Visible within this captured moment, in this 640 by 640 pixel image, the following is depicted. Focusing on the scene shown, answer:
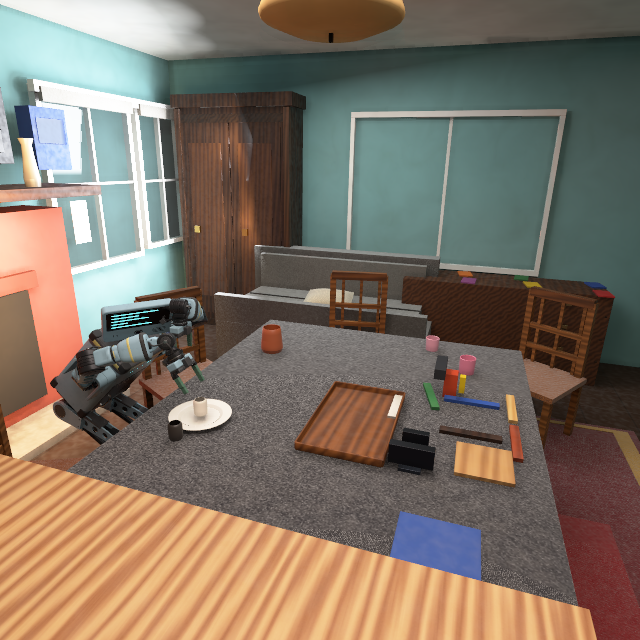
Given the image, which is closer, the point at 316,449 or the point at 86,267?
the point at 316,449

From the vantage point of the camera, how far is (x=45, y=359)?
335.0 cm

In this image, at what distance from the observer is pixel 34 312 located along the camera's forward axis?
3219 mm

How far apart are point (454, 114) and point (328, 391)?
3235 mm

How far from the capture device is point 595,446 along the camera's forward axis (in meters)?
3.108

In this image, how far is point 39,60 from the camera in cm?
353.4

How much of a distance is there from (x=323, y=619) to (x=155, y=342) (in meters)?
1.265

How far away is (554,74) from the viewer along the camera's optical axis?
3924mm

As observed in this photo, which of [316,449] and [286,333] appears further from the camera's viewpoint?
[286,333]

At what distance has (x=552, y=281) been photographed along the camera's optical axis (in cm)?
422.2

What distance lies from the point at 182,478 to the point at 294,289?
10.678ft

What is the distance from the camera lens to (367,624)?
882 mm

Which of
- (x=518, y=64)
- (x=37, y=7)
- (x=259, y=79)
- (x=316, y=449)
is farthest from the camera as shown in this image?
(x=259, y=79)

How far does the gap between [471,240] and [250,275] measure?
228.2cm

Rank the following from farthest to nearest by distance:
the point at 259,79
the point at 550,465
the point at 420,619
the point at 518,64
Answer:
the point at 259,79, the point at 518,64, the point at 550,465, the point at 420,619

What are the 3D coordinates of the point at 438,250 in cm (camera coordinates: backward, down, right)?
(-464.4, -69.4, 118.3)

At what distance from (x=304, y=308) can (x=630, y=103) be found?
10.395 ft

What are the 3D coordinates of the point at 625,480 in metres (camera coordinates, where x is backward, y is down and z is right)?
(-2.776, 0.958, 1.824)

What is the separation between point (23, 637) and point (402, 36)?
14.250 ft

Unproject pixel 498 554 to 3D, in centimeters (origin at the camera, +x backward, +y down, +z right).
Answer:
(-129.9, 65.5, 49.9)

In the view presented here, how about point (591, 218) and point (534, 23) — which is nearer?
point (534, 23)

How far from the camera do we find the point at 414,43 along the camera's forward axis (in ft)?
13.269

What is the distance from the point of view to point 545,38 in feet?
12.494
